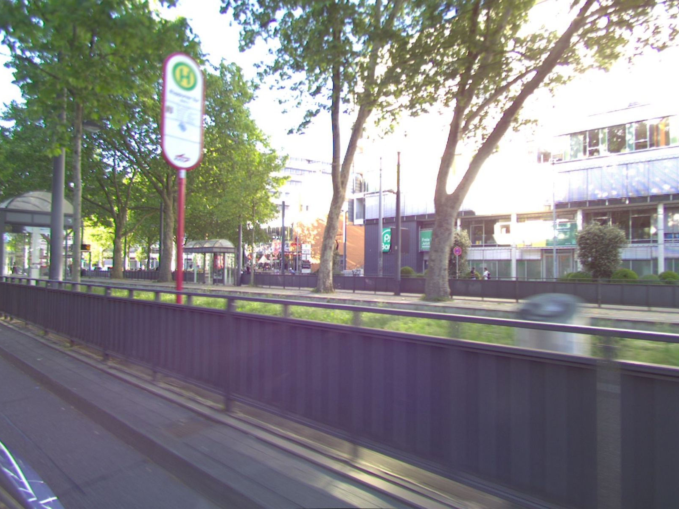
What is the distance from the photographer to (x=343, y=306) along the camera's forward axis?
15689 millimetres

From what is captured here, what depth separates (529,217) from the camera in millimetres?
38957

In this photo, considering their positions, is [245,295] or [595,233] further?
[595,233]

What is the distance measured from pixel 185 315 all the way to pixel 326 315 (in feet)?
13.0

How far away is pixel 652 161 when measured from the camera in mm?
31451

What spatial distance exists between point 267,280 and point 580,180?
87.9 feet

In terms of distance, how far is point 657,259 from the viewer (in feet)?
107

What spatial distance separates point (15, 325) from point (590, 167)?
38.1m

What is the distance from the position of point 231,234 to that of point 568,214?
4309 cm

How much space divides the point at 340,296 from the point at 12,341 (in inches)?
479

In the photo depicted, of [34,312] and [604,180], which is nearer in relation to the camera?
[34,312]

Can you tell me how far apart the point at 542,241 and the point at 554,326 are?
29693mm

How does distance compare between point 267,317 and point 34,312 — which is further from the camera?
point 267,317

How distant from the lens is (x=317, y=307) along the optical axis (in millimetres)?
15463

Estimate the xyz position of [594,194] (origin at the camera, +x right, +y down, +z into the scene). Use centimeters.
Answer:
(2073, -471, 3395)

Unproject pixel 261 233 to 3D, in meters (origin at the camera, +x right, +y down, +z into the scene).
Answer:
(-11.34, -2.97, 61.64)

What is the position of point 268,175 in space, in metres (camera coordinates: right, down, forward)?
(-4.34, -4.71, 26.06)

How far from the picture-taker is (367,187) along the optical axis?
164 ft

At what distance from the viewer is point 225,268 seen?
2918 centimetres

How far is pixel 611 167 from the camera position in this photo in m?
33.2

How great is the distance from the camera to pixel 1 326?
873 centimetres

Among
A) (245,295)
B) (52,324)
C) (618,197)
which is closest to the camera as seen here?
(52,324)

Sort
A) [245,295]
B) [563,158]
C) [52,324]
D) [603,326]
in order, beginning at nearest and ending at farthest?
[52,324], [603,326], [245,295], [563,158]
